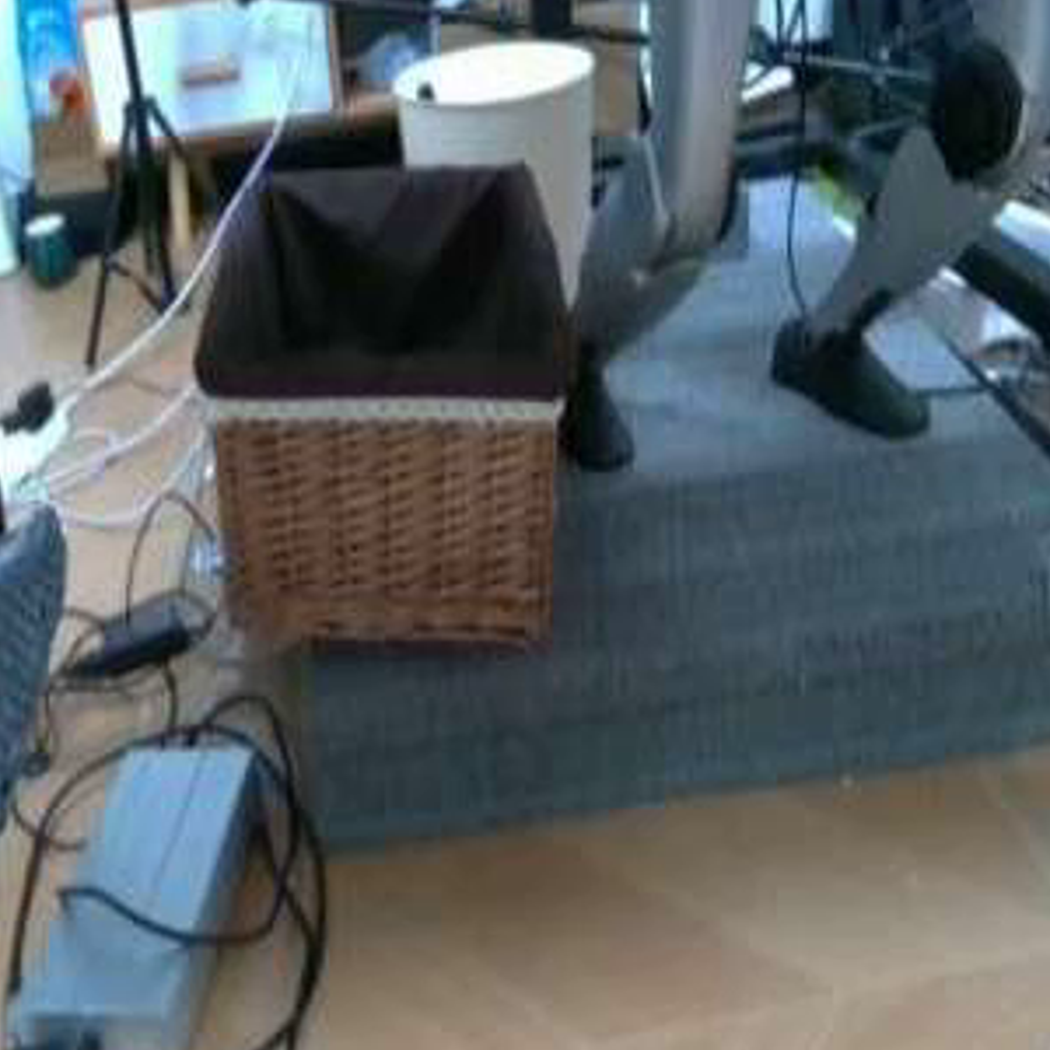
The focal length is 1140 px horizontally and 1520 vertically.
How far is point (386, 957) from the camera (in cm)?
94.1
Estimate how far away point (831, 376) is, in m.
1.278
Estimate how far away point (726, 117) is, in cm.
99.3
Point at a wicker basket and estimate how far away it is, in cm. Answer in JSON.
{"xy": [383, 407], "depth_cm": 93.3}
